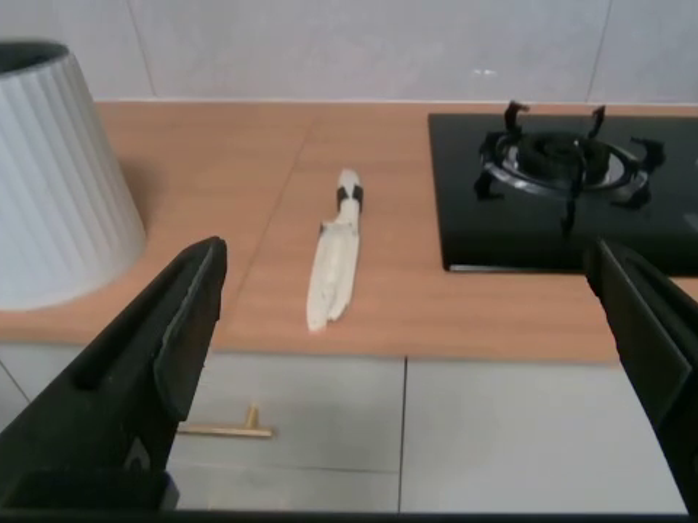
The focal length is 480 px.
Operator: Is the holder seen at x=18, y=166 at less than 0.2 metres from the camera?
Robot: no
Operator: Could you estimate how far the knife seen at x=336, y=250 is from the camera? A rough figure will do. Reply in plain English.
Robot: The depth is 0.46 metres.
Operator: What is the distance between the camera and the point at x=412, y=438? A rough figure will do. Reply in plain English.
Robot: 0.48 metres, roughly.
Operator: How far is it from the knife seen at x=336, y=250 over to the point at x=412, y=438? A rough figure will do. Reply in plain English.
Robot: Straight line: 0.21 metres.
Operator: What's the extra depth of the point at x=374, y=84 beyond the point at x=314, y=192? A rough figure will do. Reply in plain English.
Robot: It's 0.25 metres deeper.
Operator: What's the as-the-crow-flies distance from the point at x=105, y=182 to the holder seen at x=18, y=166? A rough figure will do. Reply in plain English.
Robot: It's about 0.08 metres.
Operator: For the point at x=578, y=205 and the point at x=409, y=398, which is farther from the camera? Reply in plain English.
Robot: The point at x=578, y=205 is further away.
